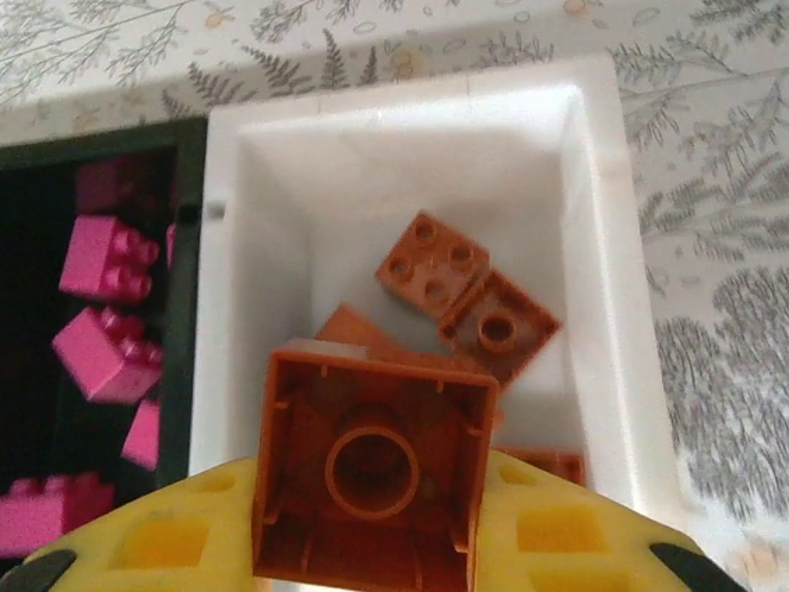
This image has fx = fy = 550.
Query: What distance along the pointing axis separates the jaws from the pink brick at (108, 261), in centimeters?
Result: 13.8 cm
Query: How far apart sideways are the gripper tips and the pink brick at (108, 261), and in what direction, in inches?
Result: 4.0 in left
